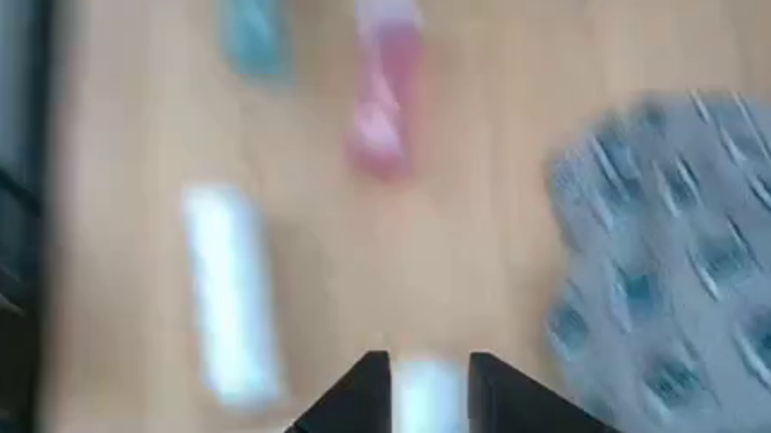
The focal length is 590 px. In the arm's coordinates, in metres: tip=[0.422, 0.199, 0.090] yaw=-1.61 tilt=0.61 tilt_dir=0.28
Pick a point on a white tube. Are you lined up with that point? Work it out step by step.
White tube: pixel (423, 432)
Where the gripper would land, going straight down: (470, 392)
Error right in the image ≈ -0.016 m
Error up in the image ≈ -0.014 m
Image right, in the arm's axes = (cos(yaw), sin(yaw)) = (cos(-1.61), sin(-1.61)) = (-0.039, -0.999)
Image up, in the arm's axes = (-sin(yaw), cos(yaw)) = (0.999, -0.039)
Move = error right × image right + error up × image up = -0.016 × (-0.039, -0.999) + (-0.014) × (0.999, -0.039) = (-0.013, 0.017) m
New position = tip + move = (0.422, 0.199) + (-0.013, 0.017) = (0.409, 0.216) m
Length of the move = √((-0.013)² + 0.017²) = 0.021 m
Lined up (within 0.02 m)? 0.021 ≥ 0.02, so no
